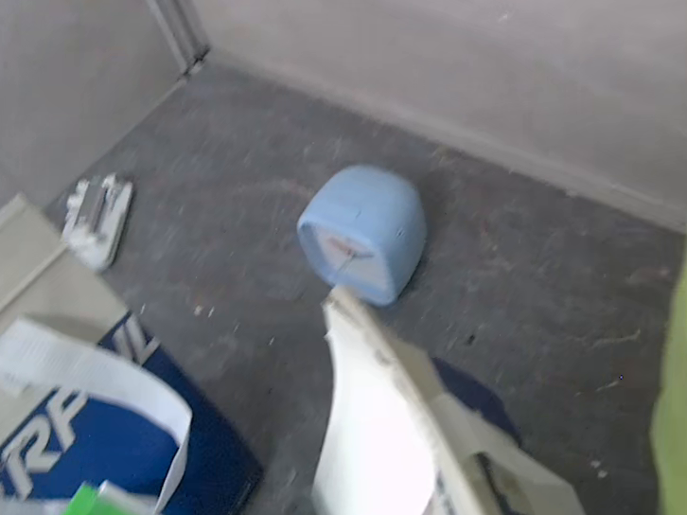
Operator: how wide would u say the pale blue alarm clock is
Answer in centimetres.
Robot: It's about 9.7 cm across.
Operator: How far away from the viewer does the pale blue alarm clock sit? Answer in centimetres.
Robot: Somewhere near 50.0 cm.
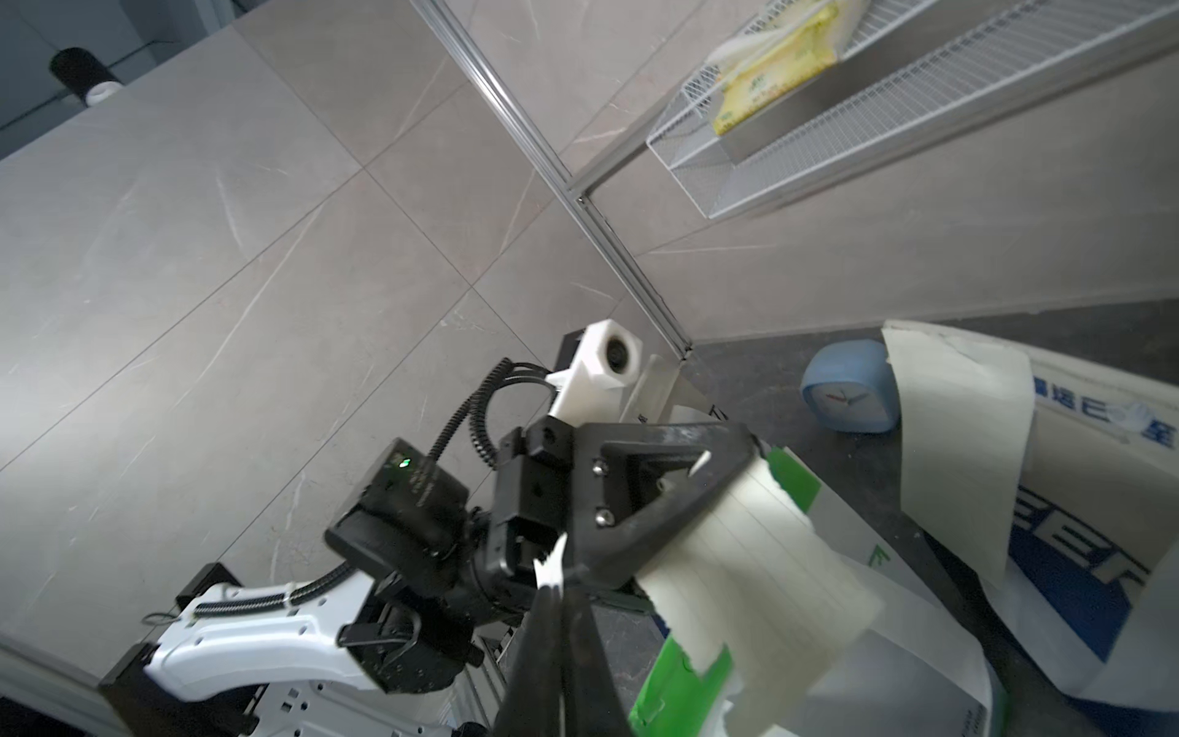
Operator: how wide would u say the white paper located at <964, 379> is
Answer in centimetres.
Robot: It's about 7.3 cm across.
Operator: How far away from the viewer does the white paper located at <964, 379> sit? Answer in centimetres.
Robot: Somewhere near 21.9 cm.
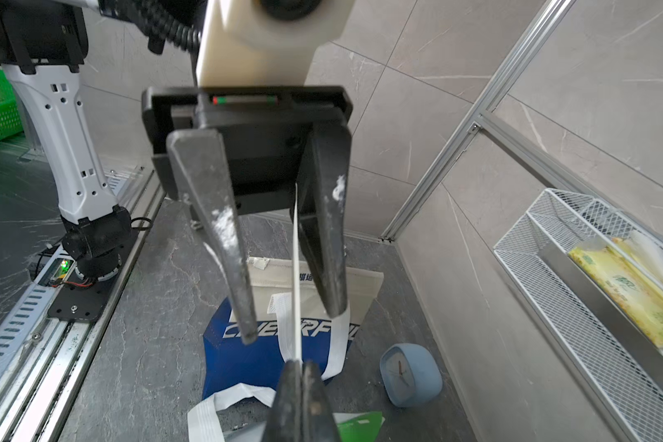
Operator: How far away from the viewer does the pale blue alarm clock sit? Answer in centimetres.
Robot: Somewhere near 50.1 cm.
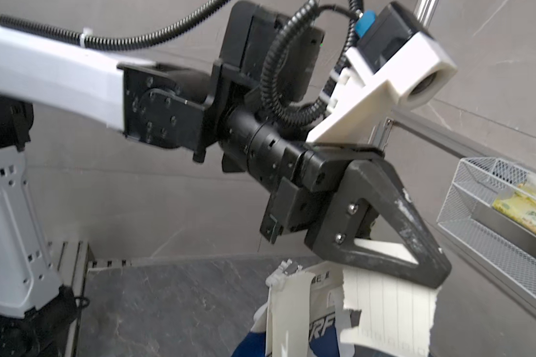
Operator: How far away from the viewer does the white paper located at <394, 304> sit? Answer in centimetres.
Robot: Somewhere near 19.7 cm.
